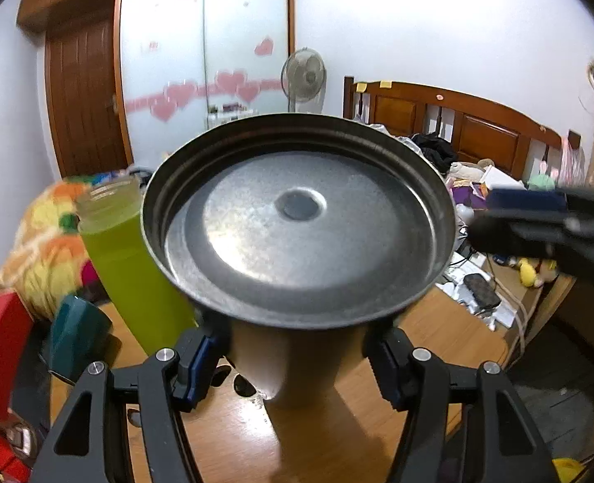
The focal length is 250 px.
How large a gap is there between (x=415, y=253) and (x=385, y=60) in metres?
1.636

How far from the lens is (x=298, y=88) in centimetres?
161.1

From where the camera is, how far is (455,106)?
944 millimetres

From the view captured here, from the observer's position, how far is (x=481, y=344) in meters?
0.223

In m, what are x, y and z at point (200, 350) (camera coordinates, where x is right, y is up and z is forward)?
(-0.033, -0.037, 0.076)

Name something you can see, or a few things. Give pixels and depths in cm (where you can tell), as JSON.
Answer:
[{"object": "teal cup", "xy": [77, 337]}, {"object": "dark metal cup", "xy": [298, 229], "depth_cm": 10.7}]

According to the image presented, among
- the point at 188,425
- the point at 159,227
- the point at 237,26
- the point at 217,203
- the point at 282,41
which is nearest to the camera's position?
the point at 159,227

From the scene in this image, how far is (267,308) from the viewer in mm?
87

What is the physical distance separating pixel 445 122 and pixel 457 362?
1286 millimetres

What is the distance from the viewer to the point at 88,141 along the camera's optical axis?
177.5cm

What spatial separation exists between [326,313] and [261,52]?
2.407 metres

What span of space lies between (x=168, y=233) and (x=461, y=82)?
1387 millimetres

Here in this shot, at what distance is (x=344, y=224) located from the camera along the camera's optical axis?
0.359 feet

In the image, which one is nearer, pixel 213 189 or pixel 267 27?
pixel 213 189

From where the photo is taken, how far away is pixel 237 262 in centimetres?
9.8

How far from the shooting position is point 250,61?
1.780m

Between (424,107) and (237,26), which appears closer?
(424,107)

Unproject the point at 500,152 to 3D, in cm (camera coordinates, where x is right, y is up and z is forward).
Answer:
(93.4, 40.4, 82.9)
